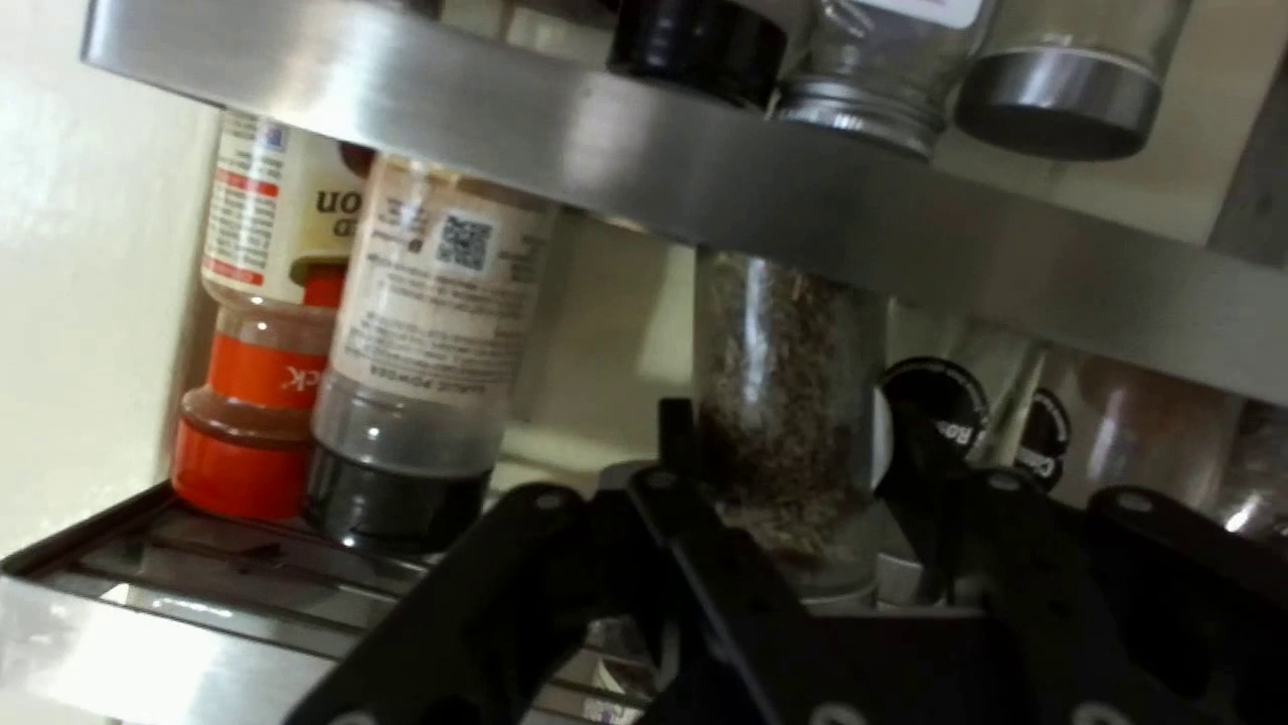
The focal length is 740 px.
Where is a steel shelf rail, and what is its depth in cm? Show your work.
Position in the image: (603, 135)
Opposite edges: (678, 238), (717, 104)
Span in the image = sqrt((717 - 678)**2 + (238 - 104)**2) = 140 px
True span ~ 2.5 cm
Distance from the camera = focal length * true span / span in the image = 740 * 2.5 / 140 = 13.2 cm
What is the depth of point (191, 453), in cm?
18.5
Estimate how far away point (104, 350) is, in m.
0.210
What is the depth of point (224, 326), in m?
0.184
